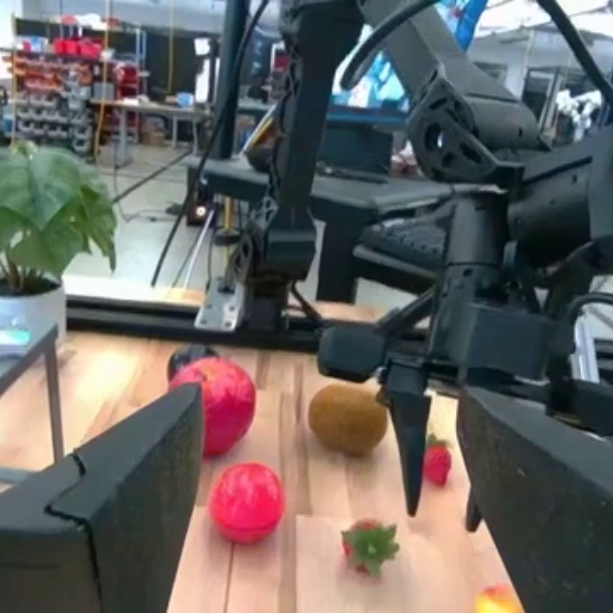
So that the arms' paths don't cross, which object should the right-hand arm in the image handle, the fruit near column 222, row 377 or the small red strawberry near column 438, row 458?
=> the small red strawberry
If one person said the fruit near column 222, row 377 is left of the small red strawberry near column 438, row 458 and another said the small red strawberry near column 438, row 458 is left of the fruit near column 222, row 377, which claim would be right, the second claim or the first claim?
=> the first claim
